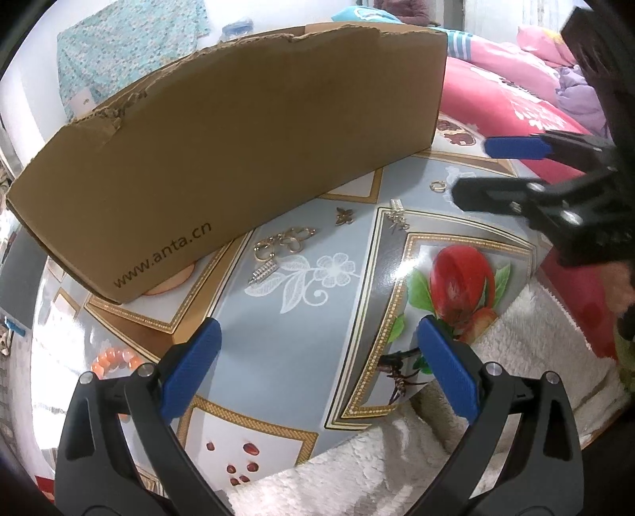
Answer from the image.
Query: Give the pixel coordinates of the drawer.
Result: I don't see any drawer in this image.
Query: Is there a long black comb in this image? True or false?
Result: false
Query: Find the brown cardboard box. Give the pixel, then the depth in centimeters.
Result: <238, 138>, 10 centimetres
